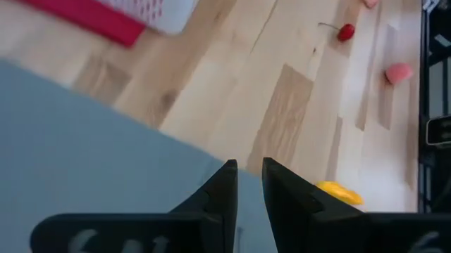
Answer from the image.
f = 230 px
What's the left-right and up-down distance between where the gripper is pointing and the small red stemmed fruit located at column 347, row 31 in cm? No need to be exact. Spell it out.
Right seventeen centimetres and up eight centimetres

